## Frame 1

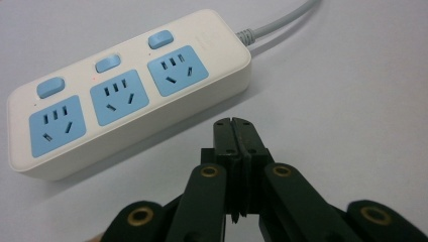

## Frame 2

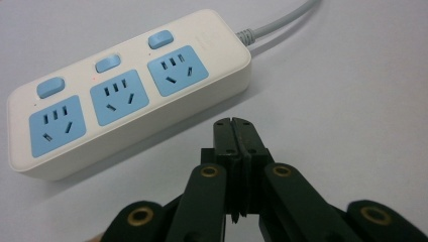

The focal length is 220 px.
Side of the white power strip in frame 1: left.
